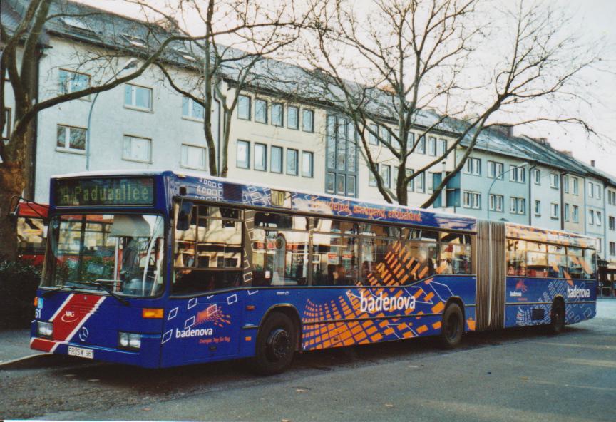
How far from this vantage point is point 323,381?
955 centimetres

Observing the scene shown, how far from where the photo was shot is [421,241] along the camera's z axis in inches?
530

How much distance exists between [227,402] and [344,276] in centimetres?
402

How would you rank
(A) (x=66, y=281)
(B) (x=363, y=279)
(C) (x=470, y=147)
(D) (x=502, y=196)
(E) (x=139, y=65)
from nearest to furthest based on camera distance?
(A) (x=66, y=281), (B) (x=363, y=279), (C) (x=470, y=147), (E) (x=139, y=65), (D) (x=502, y=196)

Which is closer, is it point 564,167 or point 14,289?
point 14,289

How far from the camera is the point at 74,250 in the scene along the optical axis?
884cm

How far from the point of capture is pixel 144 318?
8.25m

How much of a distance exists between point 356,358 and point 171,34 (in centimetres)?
904

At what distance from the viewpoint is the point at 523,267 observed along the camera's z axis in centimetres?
1714

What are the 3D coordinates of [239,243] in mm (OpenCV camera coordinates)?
(-905, 431, 9461)

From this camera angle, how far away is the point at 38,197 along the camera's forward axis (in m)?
30.3

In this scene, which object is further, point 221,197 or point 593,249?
point 593,249

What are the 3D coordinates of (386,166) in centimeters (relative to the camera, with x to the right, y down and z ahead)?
(545, -311, 4969)

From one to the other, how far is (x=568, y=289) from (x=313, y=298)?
36.0 feet

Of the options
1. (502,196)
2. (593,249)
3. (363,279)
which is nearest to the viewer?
(363,279)

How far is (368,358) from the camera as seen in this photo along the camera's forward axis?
12.5 metres

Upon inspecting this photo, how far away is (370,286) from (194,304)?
411 cm

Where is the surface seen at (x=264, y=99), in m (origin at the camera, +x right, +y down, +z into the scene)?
(-1.42, -3.68, 23.47)

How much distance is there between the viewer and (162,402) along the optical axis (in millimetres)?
7789

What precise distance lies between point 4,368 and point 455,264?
8792 millimetres

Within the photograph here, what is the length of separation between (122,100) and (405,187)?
16.1 metres

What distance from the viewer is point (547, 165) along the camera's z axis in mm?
61906

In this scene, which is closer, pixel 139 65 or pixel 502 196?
pixel 139 65
